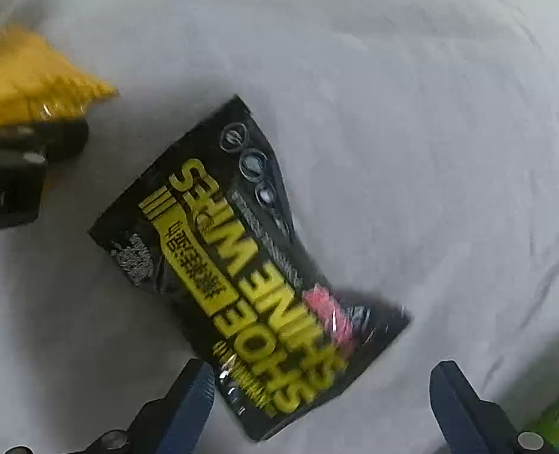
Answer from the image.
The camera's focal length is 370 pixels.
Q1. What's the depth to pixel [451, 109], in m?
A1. 0.147

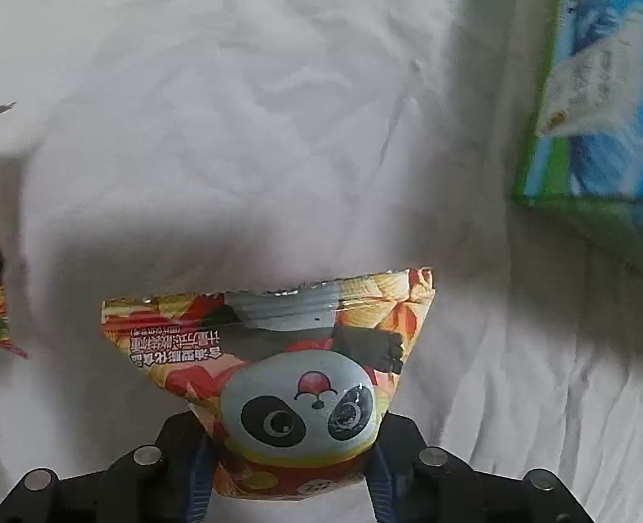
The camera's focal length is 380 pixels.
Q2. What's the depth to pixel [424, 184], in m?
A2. 0.159

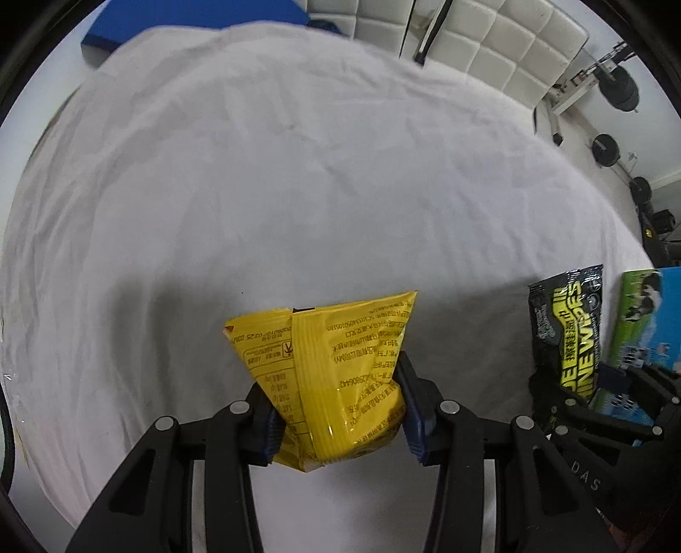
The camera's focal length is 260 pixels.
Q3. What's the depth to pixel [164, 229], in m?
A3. 0.175

